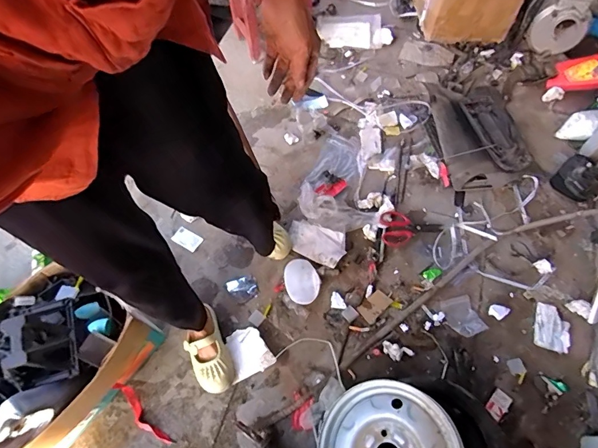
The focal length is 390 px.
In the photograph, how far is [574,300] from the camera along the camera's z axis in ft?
3.561

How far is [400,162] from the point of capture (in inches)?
53.17

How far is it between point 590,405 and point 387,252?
648mm

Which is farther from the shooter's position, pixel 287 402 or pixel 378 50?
pixel 378 50

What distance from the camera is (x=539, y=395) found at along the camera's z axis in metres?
0.991

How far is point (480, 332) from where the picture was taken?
3.493 feet

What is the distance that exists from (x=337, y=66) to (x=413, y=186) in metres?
0.628

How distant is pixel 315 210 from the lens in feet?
3.914

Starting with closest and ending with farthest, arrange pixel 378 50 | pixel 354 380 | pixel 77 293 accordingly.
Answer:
pixel 77 293 < pixel 354 380 < pixel 378 50

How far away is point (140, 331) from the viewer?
0.910m

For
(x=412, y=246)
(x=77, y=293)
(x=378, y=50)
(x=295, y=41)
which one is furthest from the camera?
(x=378, y=50)

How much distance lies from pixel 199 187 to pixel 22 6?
0.480 metres

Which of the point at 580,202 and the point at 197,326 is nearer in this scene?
the point at 197,326

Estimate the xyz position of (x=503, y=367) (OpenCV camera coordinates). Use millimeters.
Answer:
(552, 389, 1026)

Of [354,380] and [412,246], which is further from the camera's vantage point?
[412,246]

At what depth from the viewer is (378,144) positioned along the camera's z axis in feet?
4.506

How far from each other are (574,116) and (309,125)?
3.041 ft

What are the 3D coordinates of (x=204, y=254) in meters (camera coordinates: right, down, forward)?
(-0.293, 0.095, 1.207)

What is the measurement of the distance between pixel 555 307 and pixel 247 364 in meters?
0.877

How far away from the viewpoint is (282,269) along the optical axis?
1173mm

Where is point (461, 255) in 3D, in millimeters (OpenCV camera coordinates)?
(498, 97, 1176)

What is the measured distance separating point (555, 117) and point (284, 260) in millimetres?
1118

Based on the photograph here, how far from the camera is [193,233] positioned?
1235 millimetres
